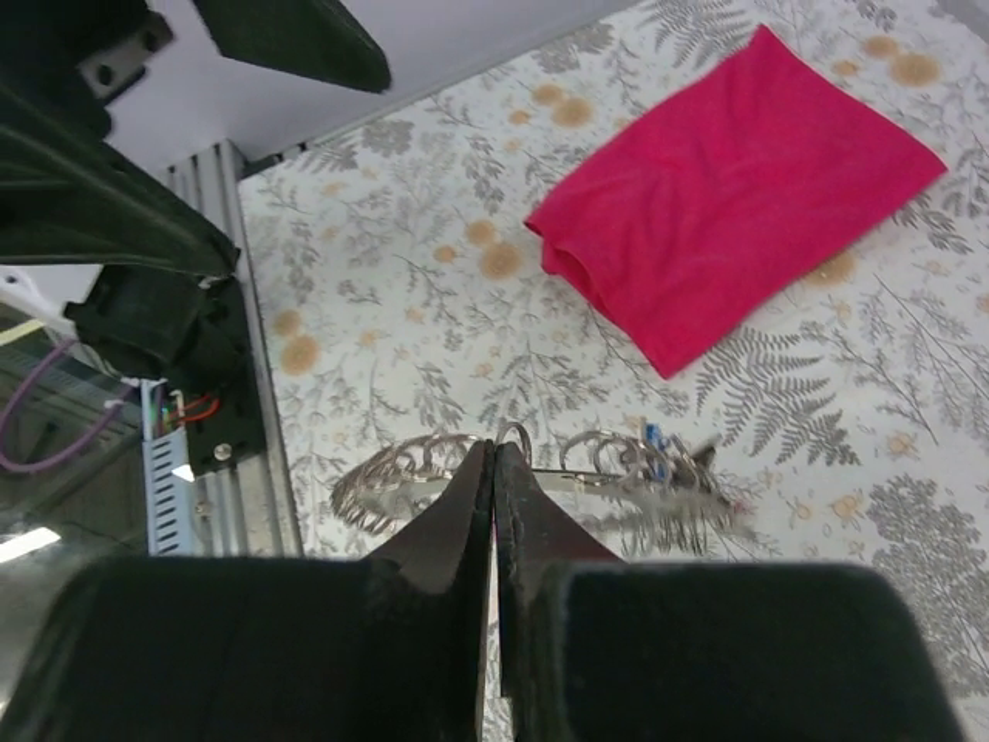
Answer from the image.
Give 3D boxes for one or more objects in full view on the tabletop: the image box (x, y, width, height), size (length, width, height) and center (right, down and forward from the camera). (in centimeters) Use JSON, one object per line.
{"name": "red folded cloth", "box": [525, 26, 421, 351], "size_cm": [29.3, 20.9, 3.4], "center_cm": [18.5, -15.1, 50.6]}

